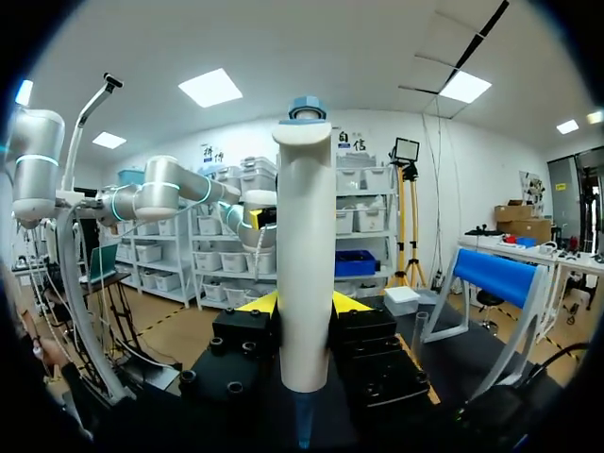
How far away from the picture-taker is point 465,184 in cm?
226.2

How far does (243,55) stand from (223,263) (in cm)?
220.1

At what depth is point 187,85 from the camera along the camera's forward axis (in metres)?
1.505

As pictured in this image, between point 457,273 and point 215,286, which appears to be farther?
point 215,286

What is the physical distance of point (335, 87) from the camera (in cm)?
194.1

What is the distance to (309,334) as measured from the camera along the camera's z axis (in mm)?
77

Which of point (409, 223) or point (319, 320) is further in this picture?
point (409, 223)

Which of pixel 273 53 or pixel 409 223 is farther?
pixel 409 223

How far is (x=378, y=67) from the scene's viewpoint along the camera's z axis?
1502mm

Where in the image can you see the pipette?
(307,265)

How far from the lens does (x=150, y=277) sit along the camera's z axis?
2.267 metres

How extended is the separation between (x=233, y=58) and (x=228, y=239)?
1887mm

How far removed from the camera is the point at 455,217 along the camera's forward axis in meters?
2.284

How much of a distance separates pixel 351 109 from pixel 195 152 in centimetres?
244.4

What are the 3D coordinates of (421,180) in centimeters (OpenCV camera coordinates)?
(155.9, -53.3, 233.2)

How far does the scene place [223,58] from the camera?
127.3 cm

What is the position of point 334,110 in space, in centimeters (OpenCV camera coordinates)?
(39.9, -152.4, 246.4)

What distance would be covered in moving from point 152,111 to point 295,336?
306.7cm
